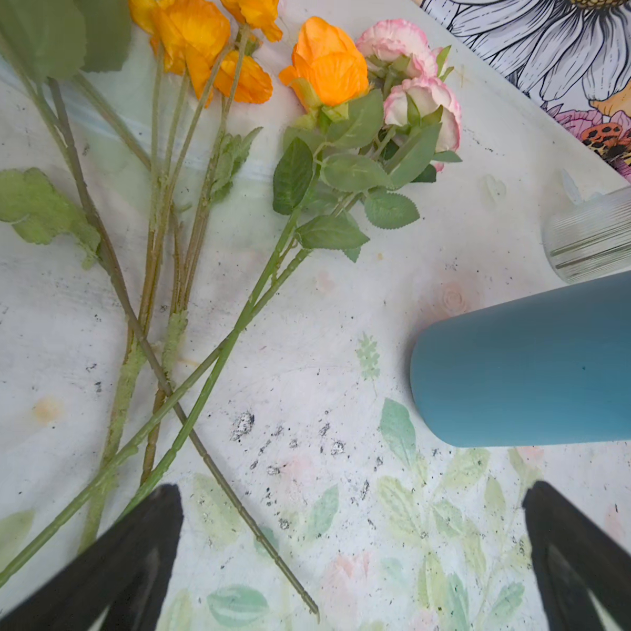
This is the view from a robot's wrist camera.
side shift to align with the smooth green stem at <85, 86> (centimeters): 17 to the left
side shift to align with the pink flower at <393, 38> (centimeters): 4 to the right
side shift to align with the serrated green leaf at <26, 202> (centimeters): 17 to the left
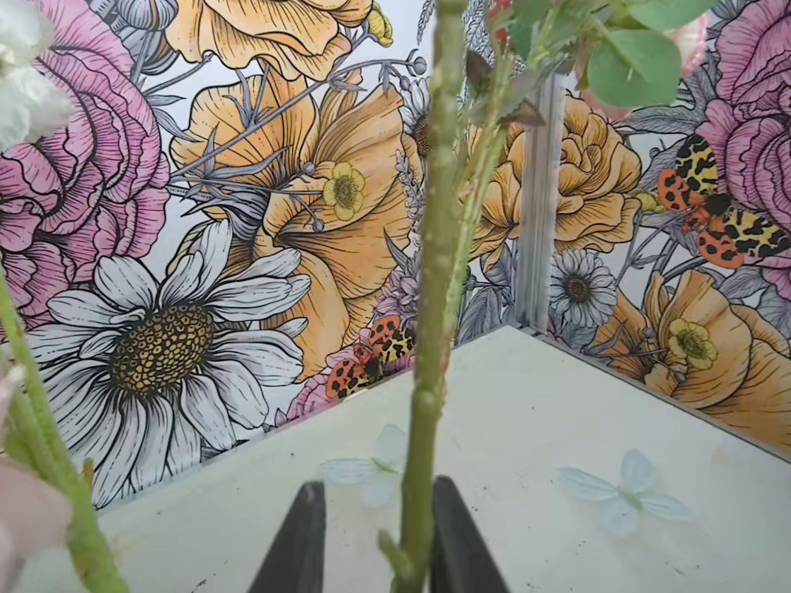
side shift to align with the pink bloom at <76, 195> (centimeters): 26 to the left
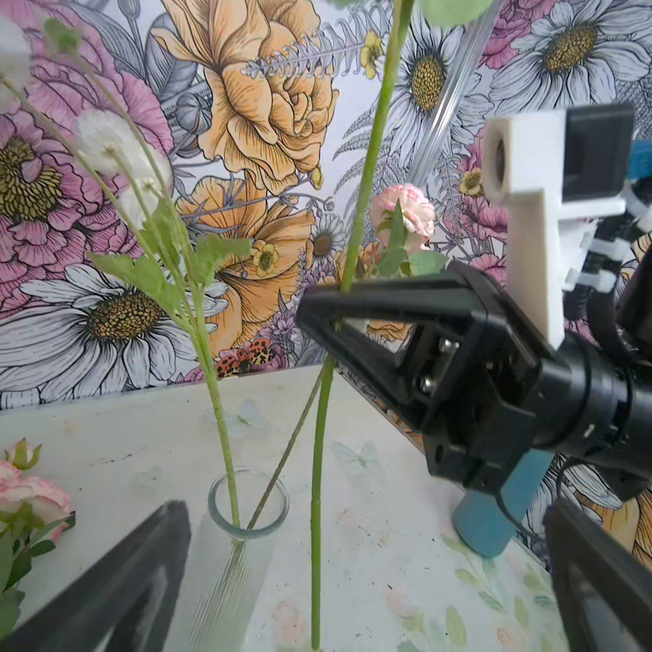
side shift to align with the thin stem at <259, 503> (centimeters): 9 to the left
